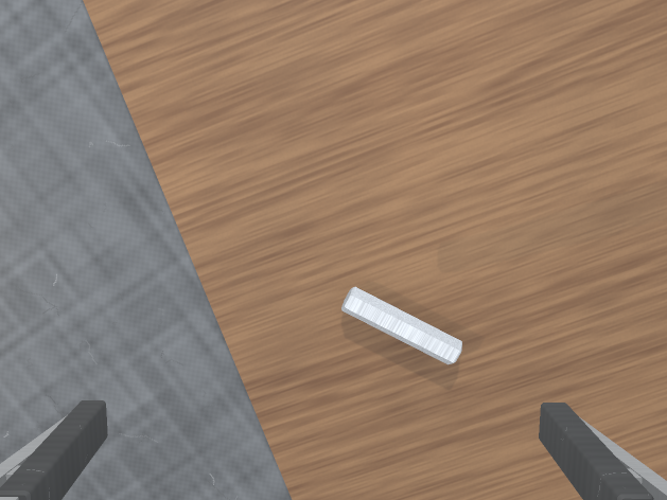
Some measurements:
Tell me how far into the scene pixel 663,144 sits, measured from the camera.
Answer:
8.2 inches.
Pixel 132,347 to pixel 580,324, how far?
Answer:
5.9 inches.
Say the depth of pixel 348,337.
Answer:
8.7 inches.
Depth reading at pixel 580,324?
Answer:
8.6 inches.
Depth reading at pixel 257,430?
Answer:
9.0 inches.
